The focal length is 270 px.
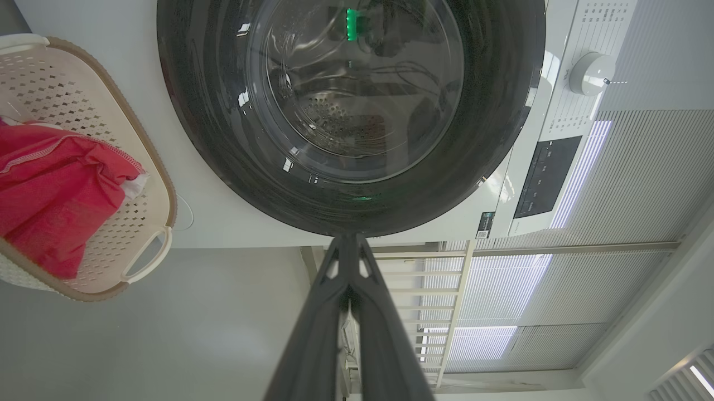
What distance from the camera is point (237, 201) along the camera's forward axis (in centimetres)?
50.0

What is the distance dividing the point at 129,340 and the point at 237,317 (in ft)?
1.42

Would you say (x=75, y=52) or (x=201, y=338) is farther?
(x=201, y=338)

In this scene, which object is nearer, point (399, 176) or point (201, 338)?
point (399, 176)

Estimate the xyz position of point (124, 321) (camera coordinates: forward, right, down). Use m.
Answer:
(0.481, -0.430, 0.235)

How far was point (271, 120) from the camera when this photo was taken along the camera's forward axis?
43.0cm

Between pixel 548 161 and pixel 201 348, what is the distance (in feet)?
2.94

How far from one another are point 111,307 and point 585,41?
0.85 meters

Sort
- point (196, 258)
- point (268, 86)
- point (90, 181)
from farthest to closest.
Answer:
point (196, 258) → point (268, 86) → point (90, 181)

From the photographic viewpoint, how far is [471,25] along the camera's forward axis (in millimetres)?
326

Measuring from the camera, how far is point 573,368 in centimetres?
249.9

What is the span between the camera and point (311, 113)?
44.4cm

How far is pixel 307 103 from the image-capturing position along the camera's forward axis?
0.44 metres

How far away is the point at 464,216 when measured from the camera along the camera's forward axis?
496mm

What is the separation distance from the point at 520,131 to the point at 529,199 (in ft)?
0.55

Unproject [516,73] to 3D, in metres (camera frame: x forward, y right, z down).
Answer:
(0.327, 0.194, -0.147)

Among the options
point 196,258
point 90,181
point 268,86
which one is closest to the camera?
point 90,181

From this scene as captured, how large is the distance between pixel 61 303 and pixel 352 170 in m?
0.48

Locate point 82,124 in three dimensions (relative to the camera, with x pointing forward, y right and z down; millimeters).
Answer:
(373, -398, -101)

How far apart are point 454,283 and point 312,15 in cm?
180.9

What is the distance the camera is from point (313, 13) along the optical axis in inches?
14.72

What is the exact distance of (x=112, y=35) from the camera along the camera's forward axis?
13.89 inches

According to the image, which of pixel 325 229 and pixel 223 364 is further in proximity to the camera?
pixel 223 364
